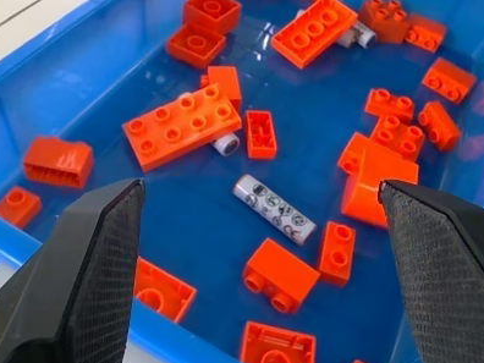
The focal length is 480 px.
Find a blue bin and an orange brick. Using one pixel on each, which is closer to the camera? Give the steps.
Blue bin: at (98, 70), depth ≈ 27.9 cm
Orange brick: at (274, 273), depth ≈ 21.7 cm
Comparison: 21.7 < 27.9
Closer to the camera: orange brick
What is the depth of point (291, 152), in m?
0.28
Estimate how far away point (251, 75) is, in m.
0.32
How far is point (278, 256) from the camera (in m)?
0.22
